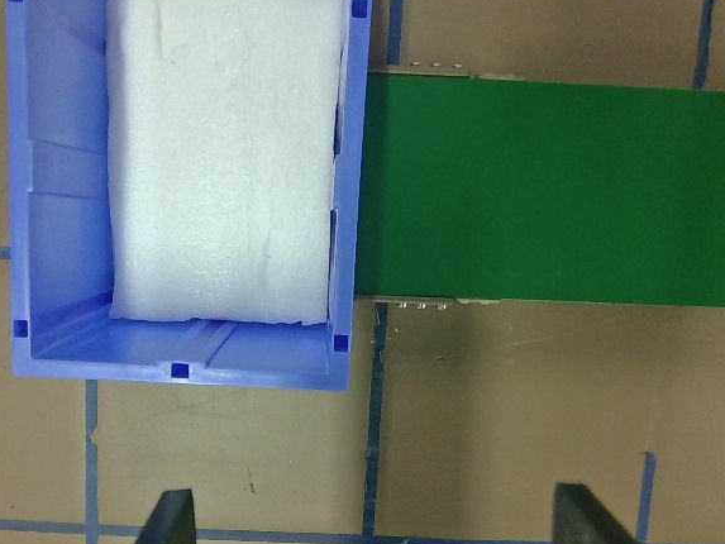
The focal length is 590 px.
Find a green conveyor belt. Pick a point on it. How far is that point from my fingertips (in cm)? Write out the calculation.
Where the fingertips would meet: at (369, 501), depth ≈ 16.0 cm
Green conveyor belt: at (510, 190), depth ≈ 40.3 cm
Ahead = object depth - fingertip depth = 40.3 - 16.0 = 24.3 cm
Right of the fingertips ≈ 11.6 cm
Down from the fingertips ≈ -12.6 cm
Distance = √(ahead² + right² + down²) = √(24.3² + 11.6² + (-12.6)²) = 29.7 cm
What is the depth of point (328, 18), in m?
0.426
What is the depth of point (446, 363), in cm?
49.2
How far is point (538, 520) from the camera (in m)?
0.511
